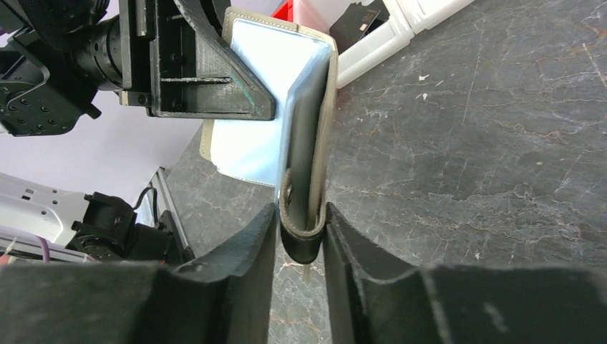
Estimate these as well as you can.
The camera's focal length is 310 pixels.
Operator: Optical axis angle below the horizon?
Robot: 38 degrees
